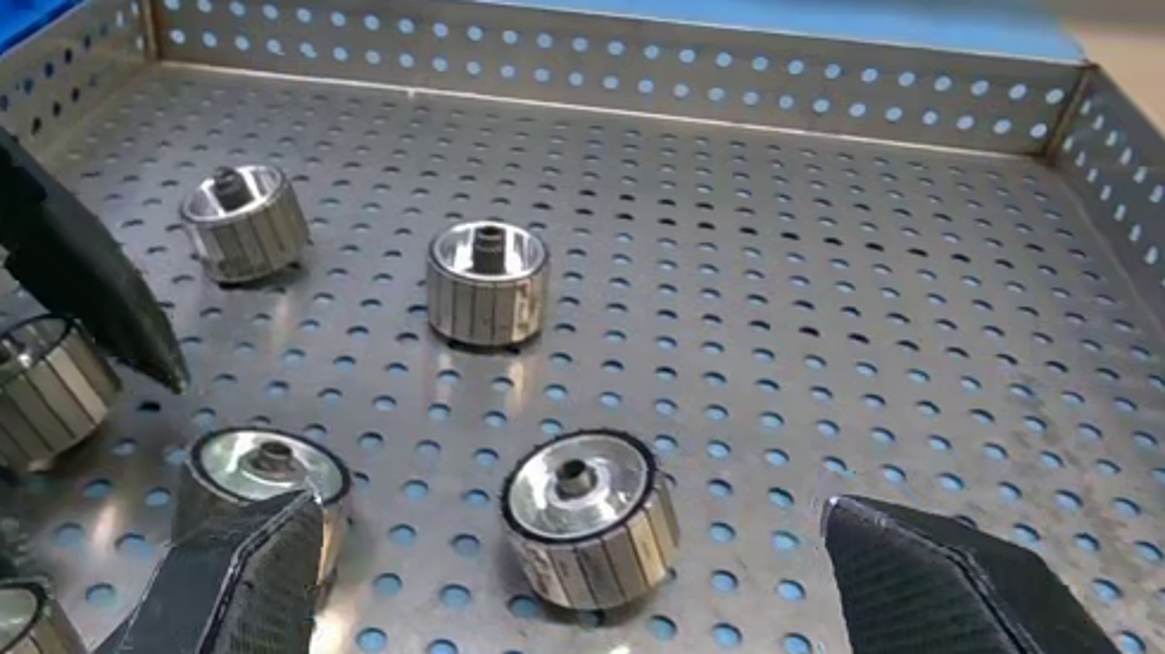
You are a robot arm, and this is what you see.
Operator: What's the metal roller at pixel (588, 514)'s width?
Robot: 34 mm
